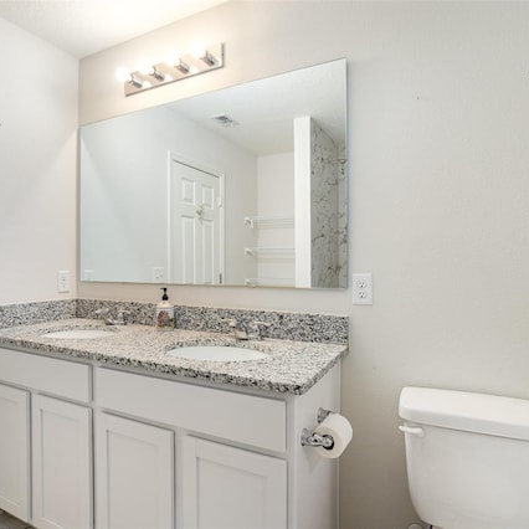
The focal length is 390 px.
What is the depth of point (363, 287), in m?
1.455
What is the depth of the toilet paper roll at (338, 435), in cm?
109.3
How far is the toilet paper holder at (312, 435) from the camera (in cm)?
109.6
